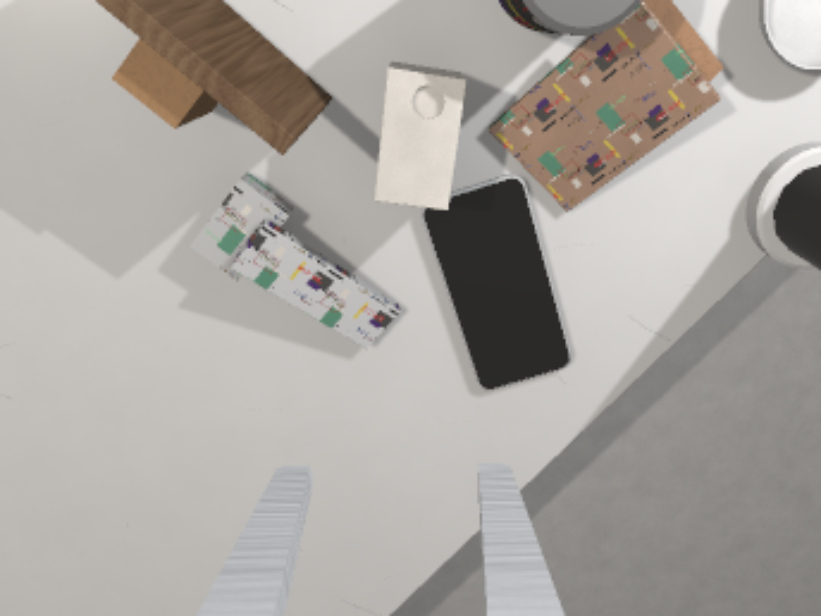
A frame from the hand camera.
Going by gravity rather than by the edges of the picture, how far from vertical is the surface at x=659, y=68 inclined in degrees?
68
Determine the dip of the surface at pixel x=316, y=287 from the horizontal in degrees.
12
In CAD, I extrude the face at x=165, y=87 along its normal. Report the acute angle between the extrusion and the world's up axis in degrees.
0
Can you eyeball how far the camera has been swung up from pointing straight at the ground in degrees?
22
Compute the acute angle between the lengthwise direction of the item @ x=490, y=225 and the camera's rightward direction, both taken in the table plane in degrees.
71
